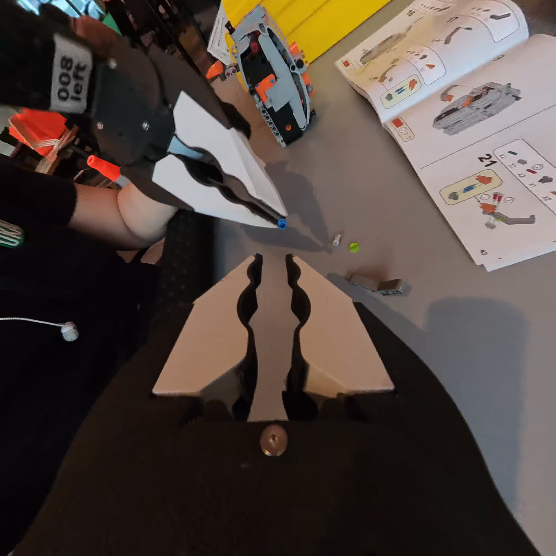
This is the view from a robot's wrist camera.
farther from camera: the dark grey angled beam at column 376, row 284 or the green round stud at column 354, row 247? green round stud
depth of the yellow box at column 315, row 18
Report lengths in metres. 0.333
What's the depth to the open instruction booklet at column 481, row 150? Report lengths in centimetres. 18.4
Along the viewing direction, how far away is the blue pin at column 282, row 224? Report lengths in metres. 0.160
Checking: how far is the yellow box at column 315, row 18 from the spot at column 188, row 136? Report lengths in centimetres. 34.7
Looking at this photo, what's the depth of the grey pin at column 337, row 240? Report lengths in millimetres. 217
